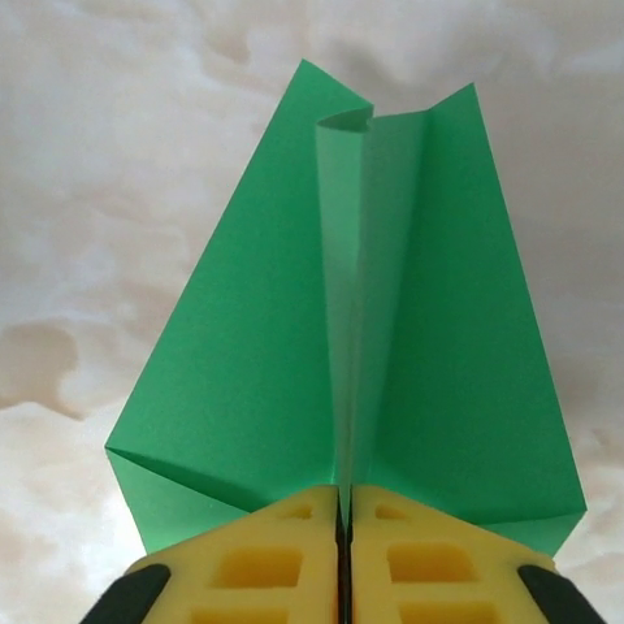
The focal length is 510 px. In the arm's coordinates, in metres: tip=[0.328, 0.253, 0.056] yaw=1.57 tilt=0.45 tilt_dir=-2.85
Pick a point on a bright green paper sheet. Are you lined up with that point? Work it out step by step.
Bright green paper sheet: pixel (408, 306)
Spot straight below the gripper: (356, 480)
Offset right in the image ≈ 0.011 m
Offset up in the image ≈ 0.038 m
Image right, in the arm's axes = (cos(yaw), sin(yaw)) = (cos(1.57), sin(1.57)) = (0.001, 1.000)
Image up, in the arm's axes = (-sin(yaw), cos(yaw)) = (-1.000, 0.001)
Move = offset right × image right + offset up × image up = 0.011 × (0.001, 1.000) + 0.038 × (-1.000, 0.001) = (-0.038, 0.011) m
New position = tip + move = (0.328, 0.253) + (-0.038, 0.011) = (0.290, 0.264) m
Length of the move = √((-0.038)² + 0.011²) = 0.040 m
Lined up (within 0.02 m)? 0.040 ≥ 0.02, so no
